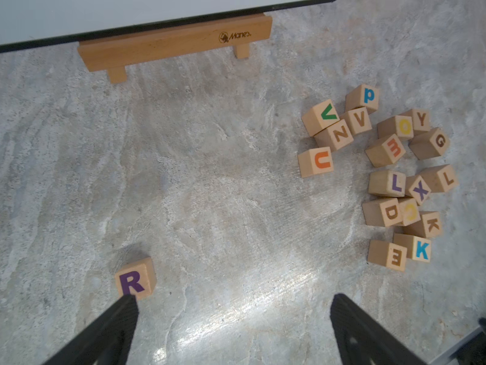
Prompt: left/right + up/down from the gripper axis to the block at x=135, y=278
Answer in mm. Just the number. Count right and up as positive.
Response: [-97, -75]

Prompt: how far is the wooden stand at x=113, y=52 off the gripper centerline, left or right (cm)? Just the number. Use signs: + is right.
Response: -11.2

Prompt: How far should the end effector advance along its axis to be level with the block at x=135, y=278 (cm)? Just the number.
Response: 7.6

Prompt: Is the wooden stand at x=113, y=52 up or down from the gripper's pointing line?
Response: up

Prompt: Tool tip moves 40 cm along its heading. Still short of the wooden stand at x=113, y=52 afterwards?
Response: no

